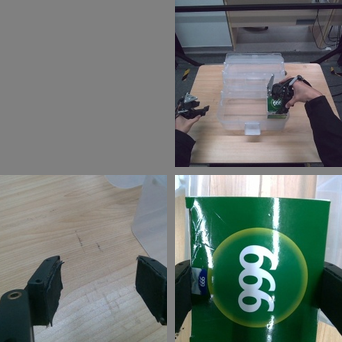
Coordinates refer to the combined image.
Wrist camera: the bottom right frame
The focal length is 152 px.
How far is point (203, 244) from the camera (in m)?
0.08
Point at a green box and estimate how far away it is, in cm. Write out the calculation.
Position in the image: (259, 269)
Edge pixels: (192, 269), (322, 269)
Span in the image = 322 − 192 = 130 px
Real span ≈ 7.1 cm
Distance = focal length × real span / span in the image = 152 × 7.1 / 130 = 8.3 cm
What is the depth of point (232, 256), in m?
0.08
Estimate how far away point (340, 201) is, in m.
0.25
